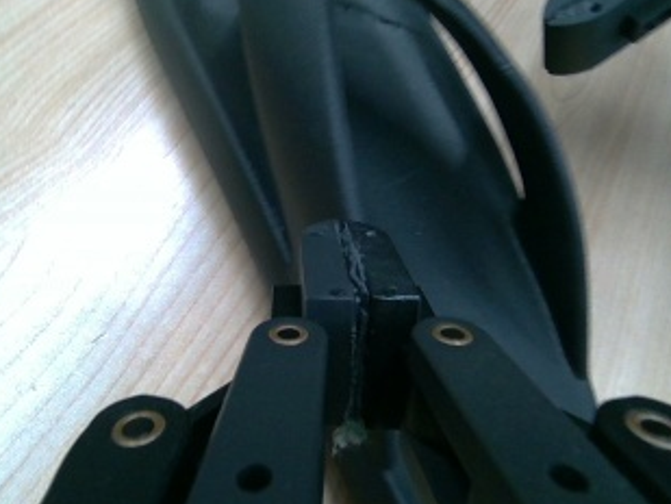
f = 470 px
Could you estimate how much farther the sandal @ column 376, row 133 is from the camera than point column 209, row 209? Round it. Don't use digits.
Four centimetres.
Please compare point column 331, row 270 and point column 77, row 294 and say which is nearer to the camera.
Point column 331, row 270.
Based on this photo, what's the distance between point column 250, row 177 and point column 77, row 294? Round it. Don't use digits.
Six centimetres.
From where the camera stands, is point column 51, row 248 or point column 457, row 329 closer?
Point column 457, row 329.
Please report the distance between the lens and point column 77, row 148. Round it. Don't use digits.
Fourteen centimetres.
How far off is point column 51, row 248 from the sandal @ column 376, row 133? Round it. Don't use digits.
Thirteen centimetres.
